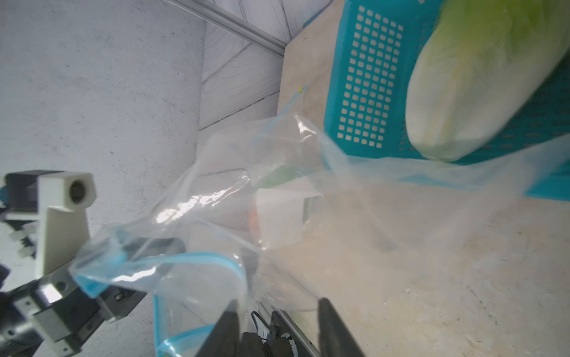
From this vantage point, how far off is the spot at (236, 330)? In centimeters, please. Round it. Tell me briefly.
The range from the camera to the spot at (236, 330) is 8 centimeters.
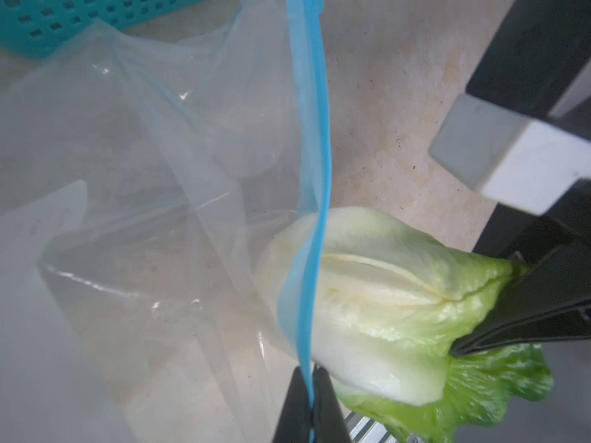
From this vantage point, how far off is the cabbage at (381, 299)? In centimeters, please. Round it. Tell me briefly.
The range from the camera to the cabbage at (381, 299) is 10 centimeters.
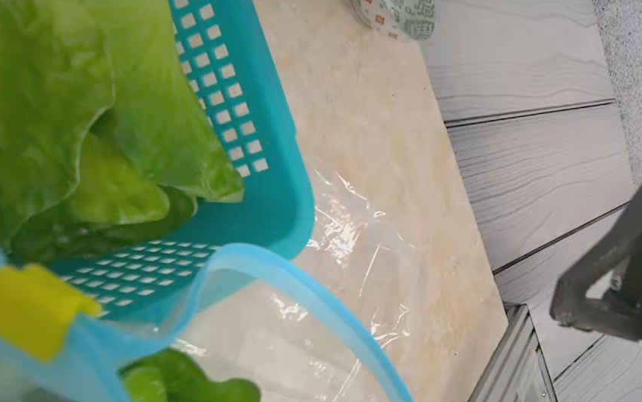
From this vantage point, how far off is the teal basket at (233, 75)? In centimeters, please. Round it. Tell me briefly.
The range from the camera to the teal basket at (233, 75) is 30 centimeters.
